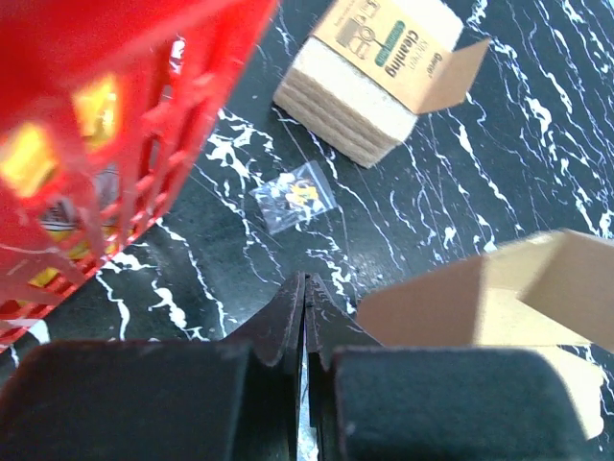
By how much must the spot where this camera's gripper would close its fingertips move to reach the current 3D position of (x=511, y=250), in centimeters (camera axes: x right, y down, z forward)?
(8.6, -1.3, 0.5)

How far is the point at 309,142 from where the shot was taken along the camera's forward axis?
300 millimetres

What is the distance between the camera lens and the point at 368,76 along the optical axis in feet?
0.888

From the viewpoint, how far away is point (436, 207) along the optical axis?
33.0 cm

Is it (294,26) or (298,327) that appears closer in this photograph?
(298,327)

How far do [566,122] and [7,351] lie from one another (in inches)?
21.51

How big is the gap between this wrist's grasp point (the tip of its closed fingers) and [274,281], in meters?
0.118

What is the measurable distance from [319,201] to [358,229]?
0.129ft

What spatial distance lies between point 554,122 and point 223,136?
371 millimetres

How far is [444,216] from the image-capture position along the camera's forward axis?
331 millimetres

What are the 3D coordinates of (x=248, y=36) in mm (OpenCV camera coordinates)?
(-15, -49, 93)

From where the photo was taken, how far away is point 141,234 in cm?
24.1

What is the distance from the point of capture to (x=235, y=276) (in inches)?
10.08

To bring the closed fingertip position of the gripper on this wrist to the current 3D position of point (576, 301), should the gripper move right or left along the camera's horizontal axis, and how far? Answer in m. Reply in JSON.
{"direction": "right", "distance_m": 0.116}

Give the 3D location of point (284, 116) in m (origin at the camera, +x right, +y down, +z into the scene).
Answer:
(-0.019, -0.093, 0.297)

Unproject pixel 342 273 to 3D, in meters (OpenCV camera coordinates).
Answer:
(0.025, 0.030, 0.284)

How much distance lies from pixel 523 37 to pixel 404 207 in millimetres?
292

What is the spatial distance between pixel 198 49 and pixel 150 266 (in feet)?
0.610

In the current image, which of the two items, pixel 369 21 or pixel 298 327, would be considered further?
pixel 369 21

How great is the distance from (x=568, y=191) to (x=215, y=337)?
390 millimetres

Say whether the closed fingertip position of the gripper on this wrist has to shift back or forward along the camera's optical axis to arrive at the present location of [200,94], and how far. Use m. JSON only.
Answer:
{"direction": "back", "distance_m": 0.049}

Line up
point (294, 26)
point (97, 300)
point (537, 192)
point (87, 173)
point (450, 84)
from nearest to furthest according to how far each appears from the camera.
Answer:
point (87, 173) → point (97, 300) → point (450, 84) → point (294, 26) → point (537, 192)

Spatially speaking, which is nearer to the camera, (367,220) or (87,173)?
(87,173)

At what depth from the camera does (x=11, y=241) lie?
0.294ft

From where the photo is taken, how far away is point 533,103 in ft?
1.350

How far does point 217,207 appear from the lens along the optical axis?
0.861 feet

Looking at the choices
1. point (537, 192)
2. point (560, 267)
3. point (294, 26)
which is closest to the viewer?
point (560, 267)
